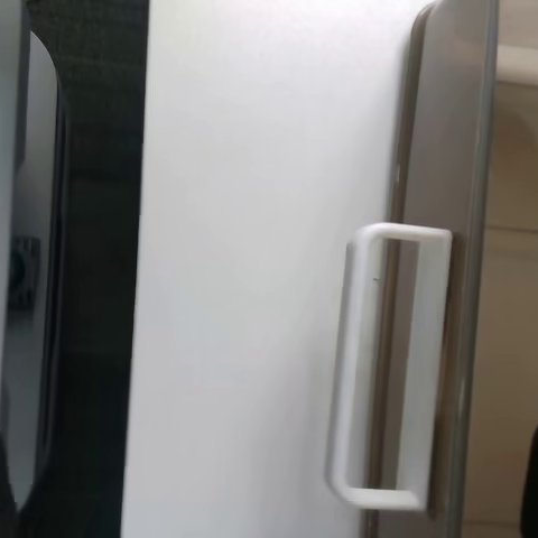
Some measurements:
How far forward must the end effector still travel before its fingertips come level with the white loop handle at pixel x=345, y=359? 4.1 inches
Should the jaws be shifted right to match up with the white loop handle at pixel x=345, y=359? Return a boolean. True
